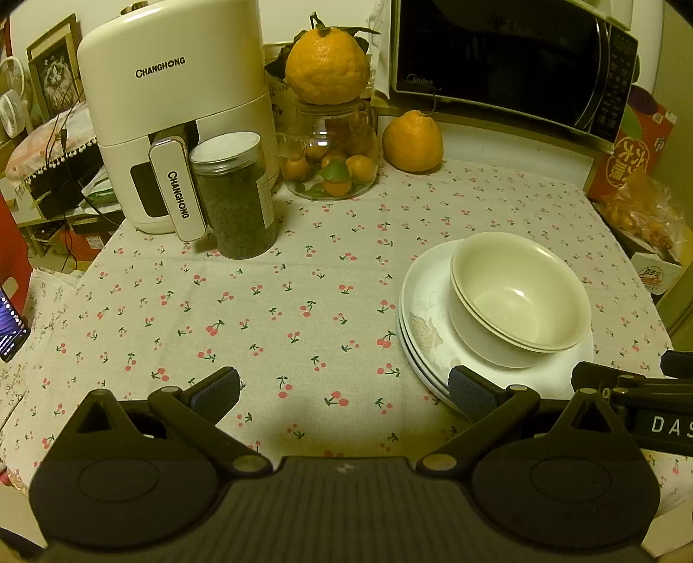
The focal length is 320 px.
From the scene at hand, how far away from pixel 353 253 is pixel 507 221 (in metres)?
0.23

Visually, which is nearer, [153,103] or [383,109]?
[153,103]

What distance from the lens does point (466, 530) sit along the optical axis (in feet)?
0.13

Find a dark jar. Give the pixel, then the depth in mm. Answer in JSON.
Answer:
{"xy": [236, 195], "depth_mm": 276}

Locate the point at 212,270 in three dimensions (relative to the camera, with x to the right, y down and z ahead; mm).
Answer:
(-136, -26, 316)

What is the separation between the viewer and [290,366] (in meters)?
0.25

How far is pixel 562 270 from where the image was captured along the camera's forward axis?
215 mm

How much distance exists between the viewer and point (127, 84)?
212 mm

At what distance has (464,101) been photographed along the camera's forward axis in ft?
1.34

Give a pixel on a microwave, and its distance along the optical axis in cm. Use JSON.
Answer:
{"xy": [511, 60], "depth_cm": 33.8}

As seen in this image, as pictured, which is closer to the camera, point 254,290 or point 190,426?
point 190,426

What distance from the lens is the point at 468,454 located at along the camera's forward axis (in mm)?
61

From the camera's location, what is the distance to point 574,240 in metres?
0.37

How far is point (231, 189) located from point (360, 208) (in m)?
0.17

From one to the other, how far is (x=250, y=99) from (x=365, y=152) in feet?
0.56

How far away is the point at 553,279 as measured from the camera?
223 mm

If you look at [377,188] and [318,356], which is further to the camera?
[377,188]

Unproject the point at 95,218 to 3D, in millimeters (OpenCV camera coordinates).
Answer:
(-651, -200, 646)

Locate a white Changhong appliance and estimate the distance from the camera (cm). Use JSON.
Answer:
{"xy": [173, 113], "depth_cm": 25.3}

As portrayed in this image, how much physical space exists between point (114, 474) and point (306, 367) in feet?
0.66
